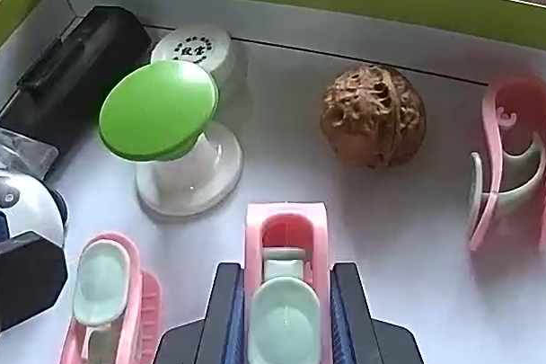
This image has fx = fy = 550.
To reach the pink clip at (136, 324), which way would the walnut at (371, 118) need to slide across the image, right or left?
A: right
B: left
B

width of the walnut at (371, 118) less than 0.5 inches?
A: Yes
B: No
B

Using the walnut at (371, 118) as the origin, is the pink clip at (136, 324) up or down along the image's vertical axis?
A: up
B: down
B

